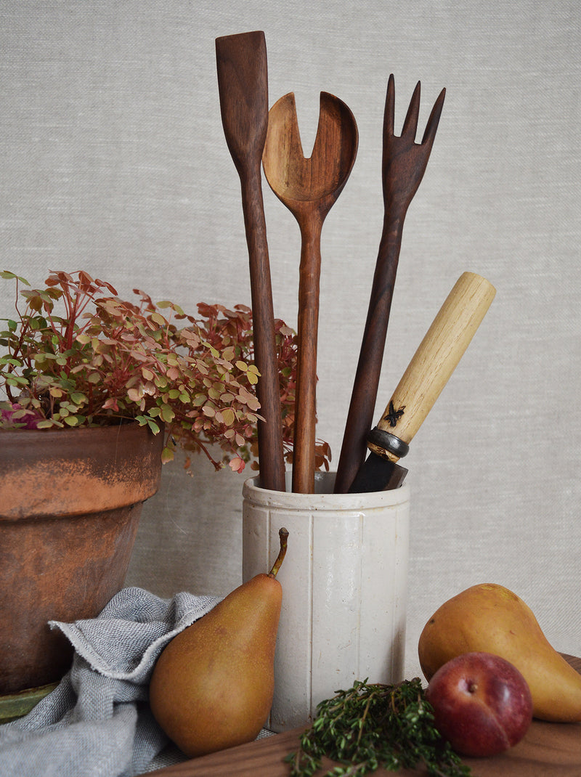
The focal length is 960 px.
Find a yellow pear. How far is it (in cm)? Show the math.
Pixel: (221, 669)
Opposite edges: (180, 749), (287, 533)
Apparent size = sqrt((287 - 180)^2 + (749 - 533)^2) = 241 px
Actual size: about 11.2 cm
Depth = focal length * actual size / apparent size = 960 * 11.2 / 241 = 44.6 cm
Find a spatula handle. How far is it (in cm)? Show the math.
Pixel: (247, 161)
Opposite edges: (241, 33), (275, 490)
Apparent size = sqrt((275 - 241)^2 + (490 - 33)^2) = 458 px
Actual size: about 24.5 cm
Depth = focal length * actual size / apparent size = 960 * 24.5 / 458 = 51.4 cm
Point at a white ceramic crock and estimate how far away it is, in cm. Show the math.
Pixel: (331, 589)
Opposite edges: (310, 722), (328, 475)
Apparent size = sqrt((328 - 310)^2 + (722 - 475)^2) = 248 px
Actual size: about 12.5 cm
Depth = focal length * actual size / apparent size = 960 * 12.5 / 248 = 48.4 cm
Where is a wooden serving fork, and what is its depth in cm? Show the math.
Pixel: (375, 330)
Opposite edges: (344, 491), (419, 84)
Apparent size = sqrt((419 - 344)^2 + (491 - 84)^2) = 414 px
Actual size: about 22.6 cm
Depth = focal length * actual size / apparent size = 960 * 22.6 / 414 = 52.4 cm
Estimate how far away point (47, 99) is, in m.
0.652
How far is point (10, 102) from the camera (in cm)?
64.8
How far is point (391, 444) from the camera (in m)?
0.498
